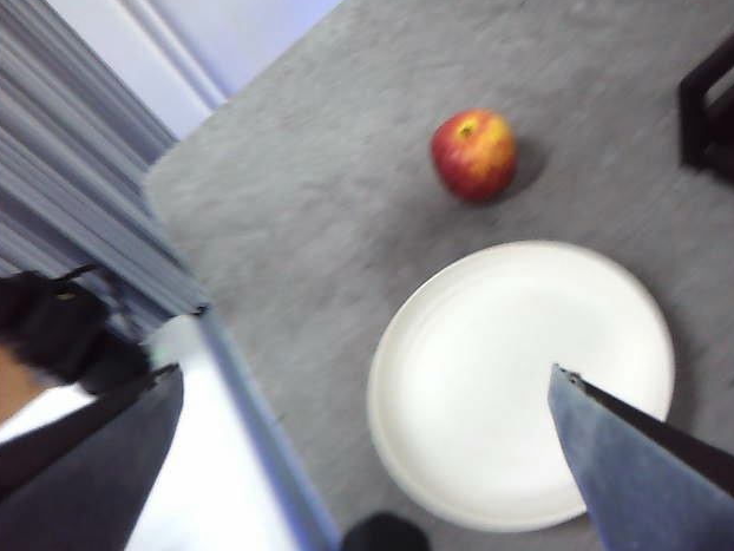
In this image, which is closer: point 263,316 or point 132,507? Point 132,507
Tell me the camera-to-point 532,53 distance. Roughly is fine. 0.56 meters
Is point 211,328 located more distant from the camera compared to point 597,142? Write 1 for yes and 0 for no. 1
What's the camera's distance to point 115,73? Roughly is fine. 1.32 meters
